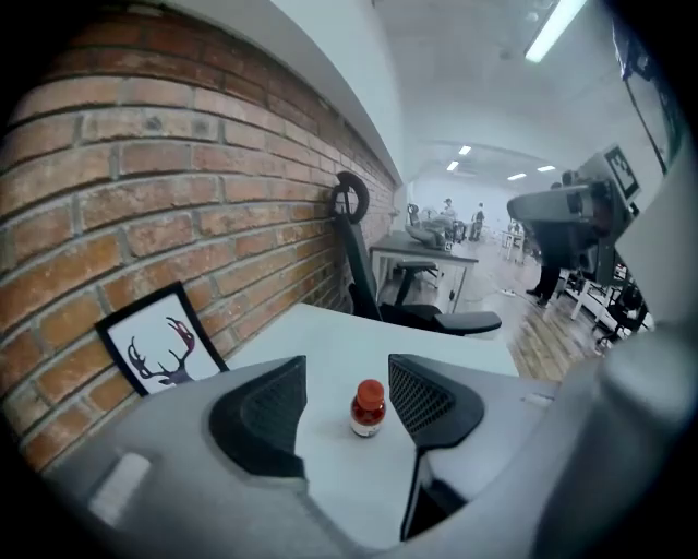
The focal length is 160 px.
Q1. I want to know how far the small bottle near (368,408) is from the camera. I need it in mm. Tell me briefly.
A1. The small bottle near (368,408) is at a depth of 153 mm.

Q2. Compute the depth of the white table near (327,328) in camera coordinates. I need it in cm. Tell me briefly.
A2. Looking through the camera, the white table near (327,328) is about 40.8 cm away.

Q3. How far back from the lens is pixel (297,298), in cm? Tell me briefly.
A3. Pixel (297,298) lies at roughly 51.4 cm from the camera.

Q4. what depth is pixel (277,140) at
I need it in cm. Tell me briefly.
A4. The distance between the lens and pixel (277,140) is 32.9 cm.

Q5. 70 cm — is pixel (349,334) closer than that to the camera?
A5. Yes

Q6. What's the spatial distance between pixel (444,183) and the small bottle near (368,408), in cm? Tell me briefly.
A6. Measured in 3D, the distance from pixel (444,183) to the small bottle near (368,408) is 392.9 cm.

